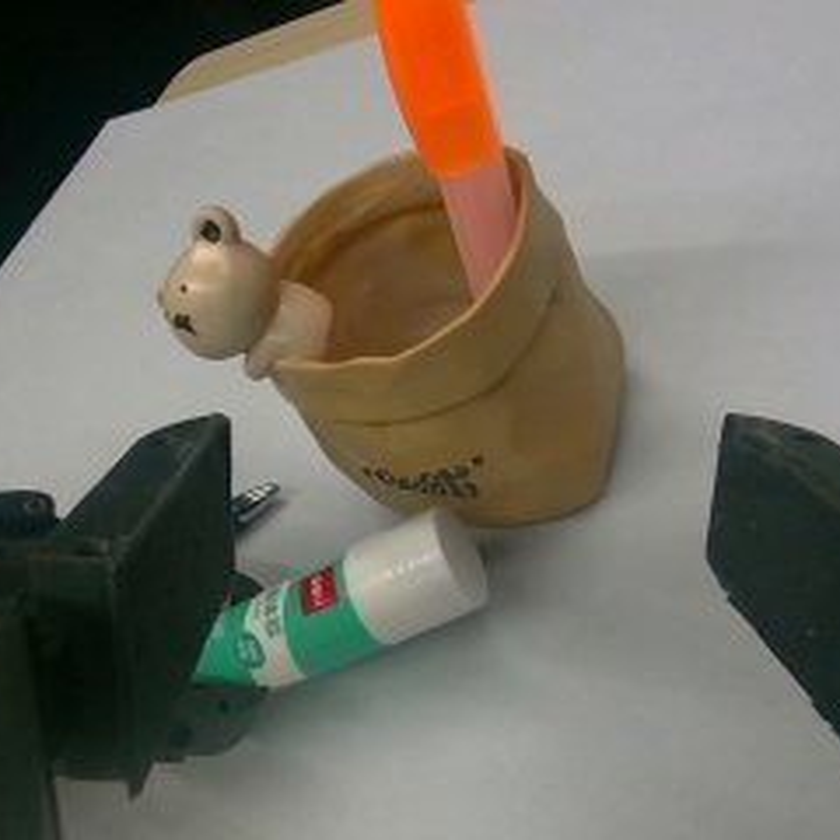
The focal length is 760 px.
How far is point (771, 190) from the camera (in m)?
0.221
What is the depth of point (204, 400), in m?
0.315
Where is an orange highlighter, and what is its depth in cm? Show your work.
Position in the image: (439, 134)
Opposite edges: (418, 150), (496, 130)
Size in the image = √((496 - 418)² + (150 - 130)²) = 81 px
Real size ≈ 1.5 cm
Distance = focal length · real size / size in the image = 760 · 1.5 / 81 = 14.1 cm
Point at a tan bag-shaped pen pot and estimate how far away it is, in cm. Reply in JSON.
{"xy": [453, 400], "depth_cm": 15.7}
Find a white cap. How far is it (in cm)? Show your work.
Position in the image: (414, 568)
Opposite edges: (353, 604), (474, 549)
Size in the image = √((474 - 353)² + (604 - 549)²) = 133 px
Real size ≈ 3.2 cm
Distance = focal length · real size / size in the image = 760 · 3.2 / 133 = 18.3 cm
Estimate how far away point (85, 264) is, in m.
0.463
